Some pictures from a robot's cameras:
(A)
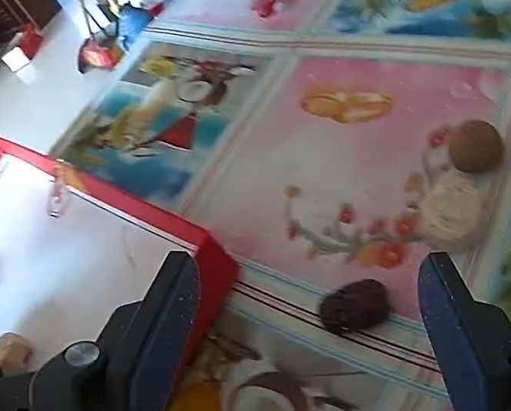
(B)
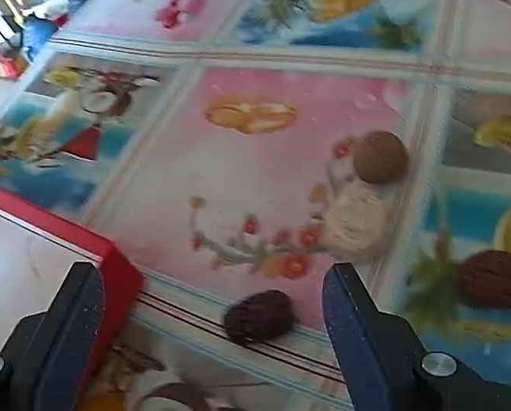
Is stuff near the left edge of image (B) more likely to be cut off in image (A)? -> no
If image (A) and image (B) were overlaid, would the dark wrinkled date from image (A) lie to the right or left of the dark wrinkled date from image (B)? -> right
